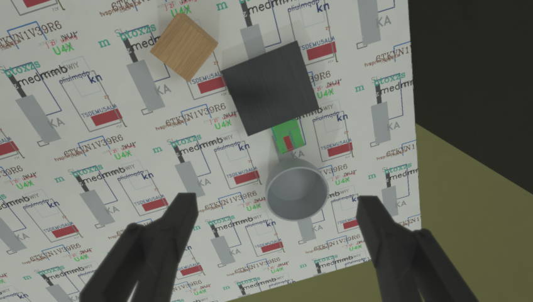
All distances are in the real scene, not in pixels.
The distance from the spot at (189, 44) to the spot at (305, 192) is 31.3 centimetres.
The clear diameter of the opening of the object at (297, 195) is 9.8 centimetres.
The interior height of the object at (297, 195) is 4.6 centimetres.
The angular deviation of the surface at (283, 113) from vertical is 81°.
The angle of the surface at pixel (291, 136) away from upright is 90°.
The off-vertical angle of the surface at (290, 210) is 10°.
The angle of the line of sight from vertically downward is 26°.
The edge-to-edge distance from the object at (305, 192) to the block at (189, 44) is 18.7 centimetres.
